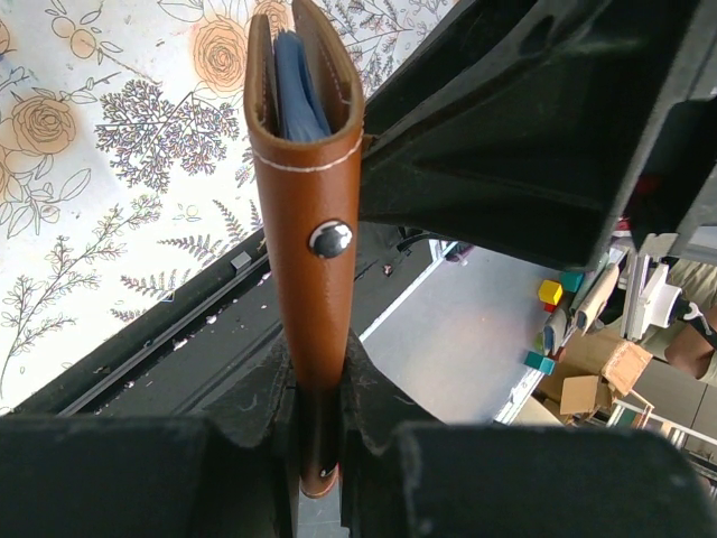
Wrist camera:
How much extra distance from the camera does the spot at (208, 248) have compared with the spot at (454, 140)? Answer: ~17.4 centimetres
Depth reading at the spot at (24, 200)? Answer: ~21.7 centimetres
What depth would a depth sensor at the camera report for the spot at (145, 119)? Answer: ~25.0 centimetres
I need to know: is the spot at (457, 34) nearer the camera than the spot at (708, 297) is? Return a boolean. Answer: true
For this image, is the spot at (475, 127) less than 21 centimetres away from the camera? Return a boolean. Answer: true
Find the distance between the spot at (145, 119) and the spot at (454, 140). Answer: ~19.2 centimetres
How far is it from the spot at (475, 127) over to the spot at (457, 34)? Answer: ~3.6 centimetres
